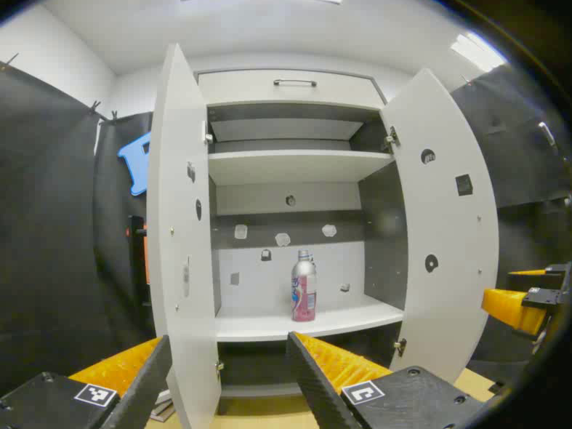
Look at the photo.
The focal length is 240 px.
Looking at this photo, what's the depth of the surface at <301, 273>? Approximately 51.9 centimeters
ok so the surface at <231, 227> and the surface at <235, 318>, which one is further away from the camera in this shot The surface at <231, 227>
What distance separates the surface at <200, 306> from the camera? Approximately 30.5 centimeters
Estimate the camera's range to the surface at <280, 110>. Approximately 54.7 centimeters
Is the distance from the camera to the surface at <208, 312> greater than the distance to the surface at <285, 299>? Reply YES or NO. NO
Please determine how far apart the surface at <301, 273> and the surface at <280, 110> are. Approximately 45.5 centimeters
